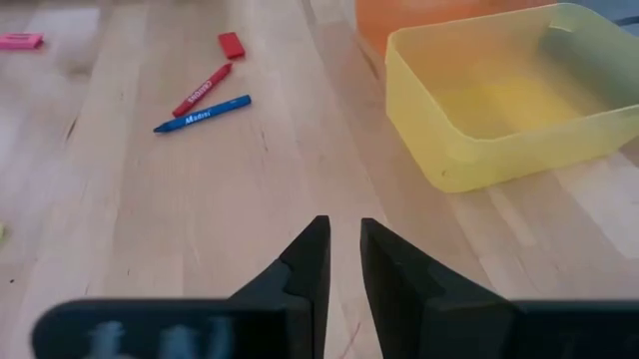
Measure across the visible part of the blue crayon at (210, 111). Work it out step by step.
True size ≈ 8.7 cm
Edge pixels: (155, 131), (250, 98)
Size in the image = √((250 − 155)² + (131 − 98)²) = 101 px
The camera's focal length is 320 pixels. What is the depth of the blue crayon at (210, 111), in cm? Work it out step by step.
Distance = focal length × true size / size in the image = 320 × 8.7 / 101 = 27.6 cm
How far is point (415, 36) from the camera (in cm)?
26.6
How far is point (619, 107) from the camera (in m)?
0.272
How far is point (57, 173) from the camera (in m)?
0.251
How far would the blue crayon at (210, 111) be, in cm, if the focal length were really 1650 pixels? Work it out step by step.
Distance = focal length × true size / size in the image = 1650 × 8.7 / 101 = 142.1 cm
